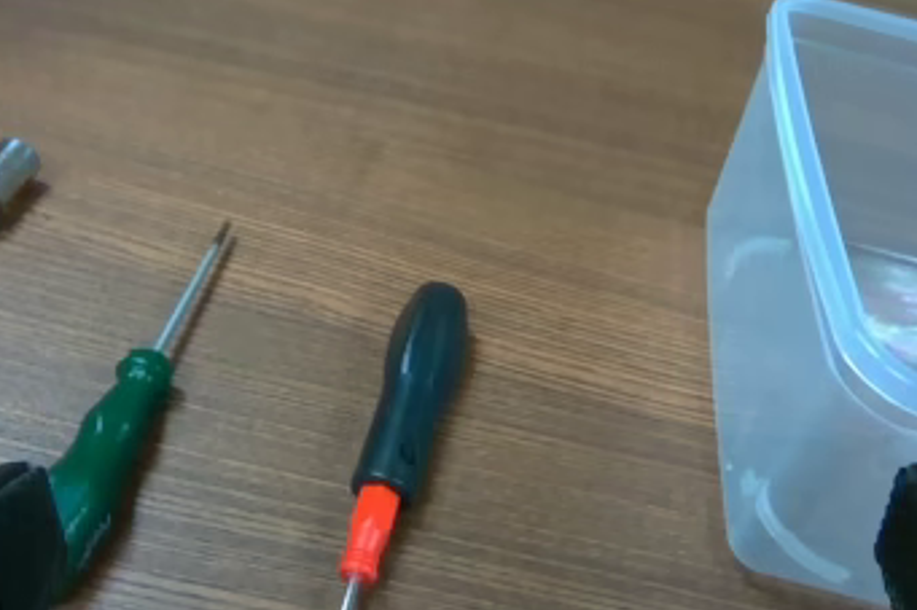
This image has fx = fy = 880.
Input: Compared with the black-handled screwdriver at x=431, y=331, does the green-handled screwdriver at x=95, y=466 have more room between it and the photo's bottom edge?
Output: No
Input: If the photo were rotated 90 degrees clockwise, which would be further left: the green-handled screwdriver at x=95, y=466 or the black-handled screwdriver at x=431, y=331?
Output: The green-handled screwdriver
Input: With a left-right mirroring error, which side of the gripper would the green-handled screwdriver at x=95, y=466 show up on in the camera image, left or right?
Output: Right
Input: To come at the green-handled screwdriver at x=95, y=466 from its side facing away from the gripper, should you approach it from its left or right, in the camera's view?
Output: Left
